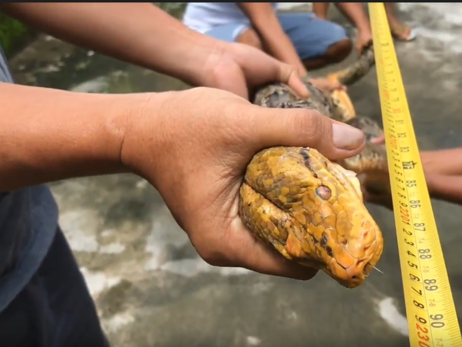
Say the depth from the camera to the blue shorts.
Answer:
Somewhere near 1.65 m.
